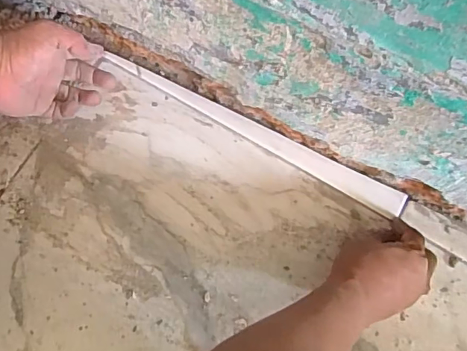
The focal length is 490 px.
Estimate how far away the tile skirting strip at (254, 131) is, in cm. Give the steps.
Endpoints: (103, 58), (404, 209)
Actual span ≈ 40.5 cm
Span in pixels = √((404 − 103)² + (209 − 58)²) = 337 px
Depth = focal length × actual span ÷ span in pixels = 490 × 40.5 ÷ 337 = 58.9 cm
